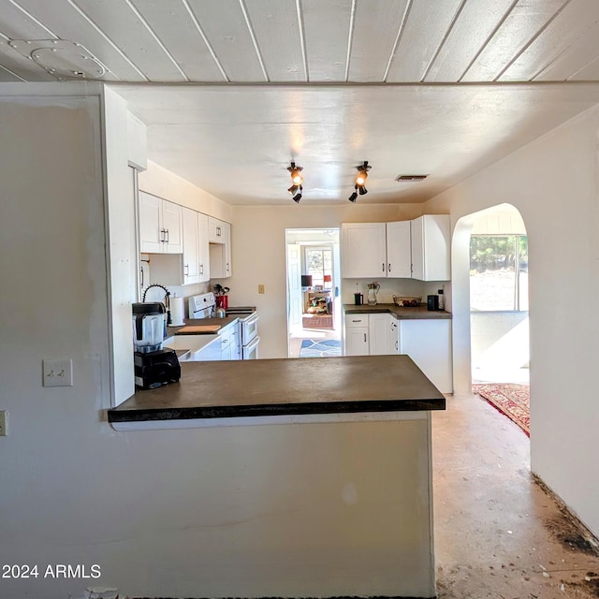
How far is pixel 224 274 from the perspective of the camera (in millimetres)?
5168

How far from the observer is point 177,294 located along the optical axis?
412 cm

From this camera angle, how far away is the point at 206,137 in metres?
2.34

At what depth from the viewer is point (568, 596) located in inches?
69.0

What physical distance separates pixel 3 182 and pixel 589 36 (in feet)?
7.29

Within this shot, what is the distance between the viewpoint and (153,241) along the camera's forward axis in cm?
300

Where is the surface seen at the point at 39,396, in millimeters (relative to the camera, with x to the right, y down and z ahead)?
(-1067, 398, 1612)

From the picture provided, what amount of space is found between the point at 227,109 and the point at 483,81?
1.15 meters

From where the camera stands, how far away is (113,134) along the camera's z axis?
1631 millimetres

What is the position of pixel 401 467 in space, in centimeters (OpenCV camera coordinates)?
(43, 72, 168)

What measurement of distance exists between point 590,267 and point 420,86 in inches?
52.0

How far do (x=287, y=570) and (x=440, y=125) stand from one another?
2.37 meters

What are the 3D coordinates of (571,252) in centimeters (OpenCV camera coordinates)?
(154, -27, 222)

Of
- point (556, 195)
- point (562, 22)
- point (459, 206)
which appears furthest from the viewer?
point (459, 206)

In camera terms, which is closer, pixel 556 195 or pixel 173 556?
pixel 173 556

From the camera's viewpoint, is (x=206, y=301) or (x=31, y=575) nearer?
(x=31, y=575)

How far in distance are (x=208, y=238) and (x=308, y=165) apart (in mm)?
1725

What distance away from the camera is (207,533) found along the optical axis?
1670 mm

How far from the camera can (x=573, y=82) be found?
1.69 metres

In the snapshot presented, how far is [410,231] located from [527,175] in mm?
2202

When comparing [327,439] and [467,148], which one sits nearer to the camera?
[327,439]

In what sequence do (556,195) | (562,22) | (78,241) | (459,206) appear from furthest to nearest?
(459,206), (556,195), (78,241), (562,22)

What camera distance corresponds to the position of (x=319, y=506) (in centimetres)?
168
